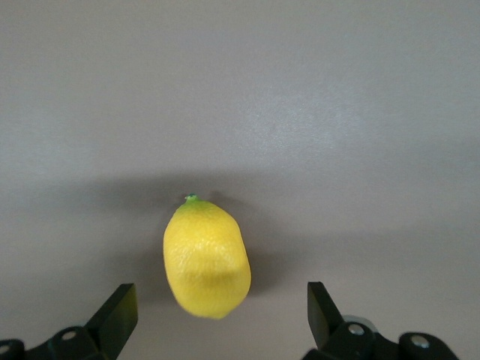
The depth of the lemon seen at [207, 257] is 19.3cm.
The lemon seen at [207, 257] is approximately 5.9cm in width.
The estimate for the length of the lemon seen at [207, 257] is 9.5cm.
